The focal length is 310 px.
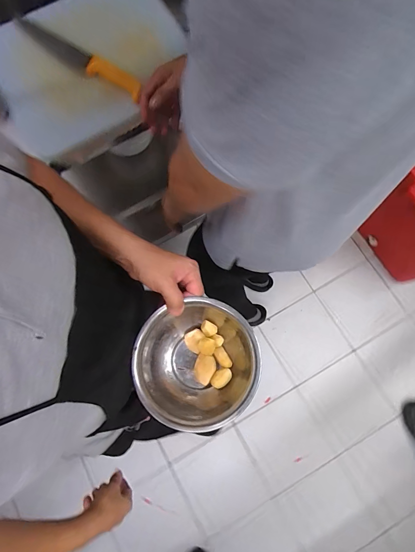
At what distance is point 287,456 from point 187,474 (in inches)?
15.81

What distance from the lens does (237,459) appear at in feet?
3.991

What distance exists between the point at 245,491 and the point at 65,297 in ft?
4.128

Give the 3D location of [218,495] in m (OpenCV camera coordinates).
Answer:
(0.044, 0.857, 1.195)

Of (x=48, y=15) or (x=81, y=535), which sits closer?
(x=81, y=535)

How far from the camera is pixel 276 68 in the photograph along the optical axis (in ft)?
0.482

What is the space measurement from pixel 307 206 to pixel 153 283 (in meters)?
0.218

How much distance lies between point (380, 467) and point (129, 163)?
1.478m

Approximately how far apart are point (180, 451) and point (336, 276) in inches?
39.05

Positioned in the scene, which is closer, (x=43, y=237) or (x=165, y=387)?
(x=43, y=237)

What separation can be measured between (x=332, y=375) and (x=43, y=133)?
1294 mm

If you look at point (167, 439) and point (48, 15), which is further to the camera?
point (167, 439)

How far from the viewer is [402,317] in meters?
1.314

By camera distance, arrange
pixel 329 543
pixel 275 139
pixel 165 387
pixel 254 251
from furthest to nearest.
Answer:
pixel 329 543 > pixel 254 251 > pixel 165 387 > pixel 275 139

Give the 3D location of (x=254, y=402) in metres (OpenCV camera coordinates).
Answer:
(0.192, 0.513, 1.249)

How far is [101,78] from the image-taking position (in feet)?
1.981

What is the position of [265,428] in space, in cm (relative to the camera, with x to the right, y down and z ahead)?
(23.3, 61.5, 123.7)

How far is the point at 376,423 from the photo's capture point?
1.210 meters

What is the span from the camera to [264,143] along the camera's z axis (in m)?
0.189

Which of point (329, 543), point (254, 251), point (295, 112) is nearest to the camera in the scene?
point (295, 112)

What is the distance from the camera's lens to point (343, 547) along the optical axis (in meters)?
1.133

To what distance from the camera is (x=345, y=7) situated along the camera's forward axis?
0.119m

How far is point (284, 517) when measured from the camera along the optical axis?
1180 millimetres
